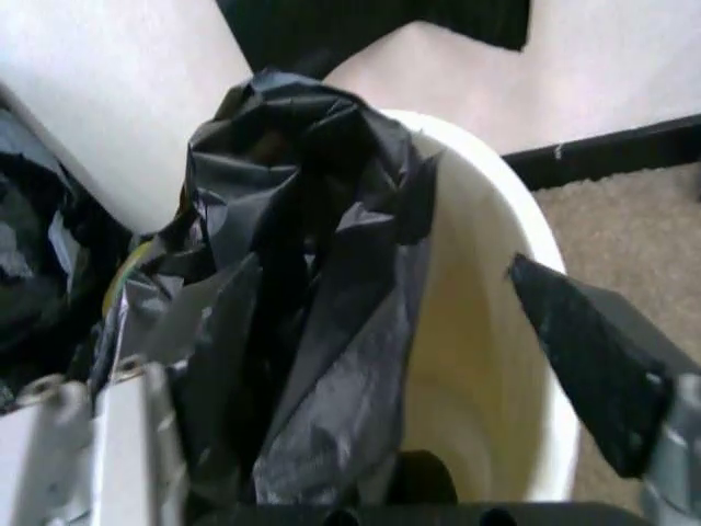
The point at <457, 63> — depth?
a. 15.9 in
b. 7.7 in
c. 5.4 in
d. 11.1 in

a.

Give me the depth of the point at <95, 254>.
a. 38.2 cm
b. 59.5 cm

b.

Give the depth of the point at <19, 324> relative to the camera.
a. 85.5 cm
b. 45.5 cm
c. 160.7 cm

b.

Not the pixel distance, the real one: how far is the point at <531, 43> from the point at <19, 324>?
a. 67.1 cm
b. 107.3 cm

a.

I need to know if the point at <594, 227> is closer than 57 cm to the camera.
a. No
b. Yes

b.

